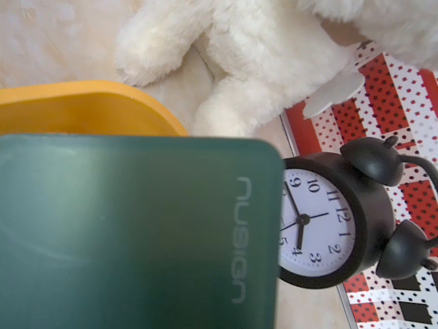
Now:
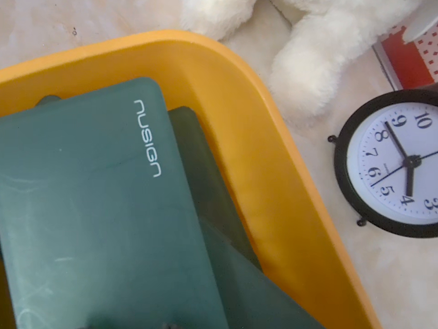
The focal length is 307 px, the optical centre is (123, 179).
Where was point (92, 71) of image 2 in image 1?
[12, 114]
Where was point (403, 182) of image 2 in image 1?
[295, 236]
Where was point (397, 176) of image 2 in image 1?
[291, 230]
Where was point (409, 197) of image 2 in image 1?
[299, 250]
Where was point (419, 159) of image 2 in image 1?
[308, 218]
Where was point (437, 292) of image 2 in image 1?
[312, 326]
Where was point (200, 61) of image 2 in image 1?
[130, 114]
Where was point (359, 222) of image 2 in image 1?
hidden
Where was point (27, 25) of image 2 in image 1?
out of view
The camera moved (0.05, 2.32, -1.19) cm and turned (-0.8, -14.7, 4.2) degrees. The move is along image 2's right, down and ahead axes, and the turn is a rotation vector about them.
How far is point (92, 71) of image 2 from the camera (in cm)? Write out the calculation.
Match in image 1: (12, 114)
Lens distortion: small, but non-square pixels can throw off triangulation
Estimated depth ~ 14.7 cm
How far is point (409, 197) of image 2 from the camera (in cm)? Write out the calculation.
Match in image 1: (299, 250)
Lens distortion: small, but non-square pixels can throw off triangulation
Estimated depth ~ 19.4 cm
